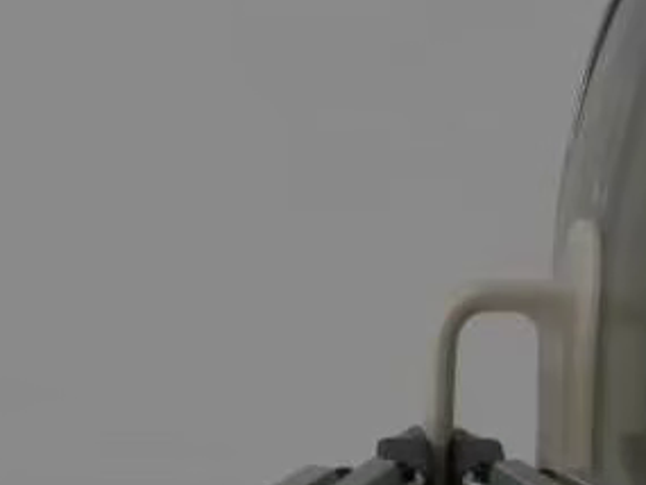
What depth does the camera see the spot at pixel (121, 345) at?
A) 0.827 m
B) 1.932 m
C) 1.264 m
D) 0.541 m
D
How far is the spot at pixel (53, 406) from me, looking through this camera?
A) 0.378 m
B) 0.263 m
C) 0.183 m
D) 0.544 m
D
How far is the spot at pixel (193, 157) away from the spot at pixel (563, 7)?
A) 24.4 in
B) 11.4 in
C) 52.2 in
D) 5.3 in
B
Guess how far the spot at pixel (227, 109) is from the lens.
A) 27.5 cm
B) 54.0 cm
B
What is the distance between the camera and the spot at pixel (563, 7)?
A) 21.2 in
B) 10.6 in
A
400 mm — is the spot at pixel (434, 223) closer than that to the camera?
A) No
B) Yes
A
